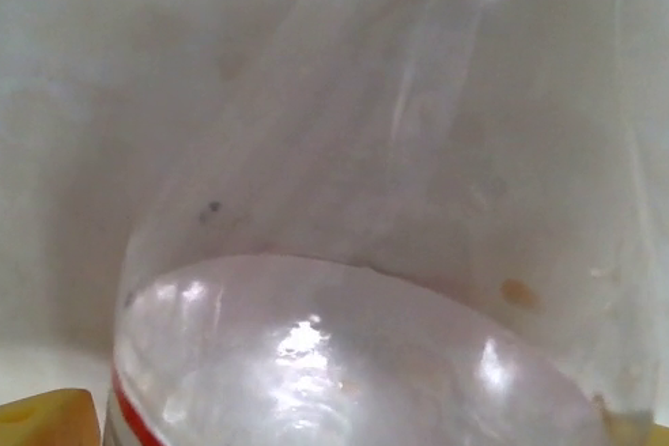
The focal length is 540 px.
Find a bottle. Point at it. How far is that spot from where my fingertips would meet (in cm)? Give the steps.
Where the fingertips would meet: pixel (304, 418), depth: about 9.4 cm
Bottle: pixel (454, 113), depth: about 9.3 cm
Ahead = object depth - fingertip depth = 9.3 - 9.4 = -0.1 cm
Right of the fingertips: about 2.6 cm
Down from the fingertips: about -5.3 cm
Distance = sqrt(ahead^2 + right^2 + down^2) = sqrt((-0.1)^2 + 2.6^2 + (-5.3)^2) = 5.9 cm
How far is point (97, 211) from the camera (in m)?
0.101
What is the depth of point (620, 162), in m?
0.094
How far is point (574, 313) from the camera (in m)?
0.103
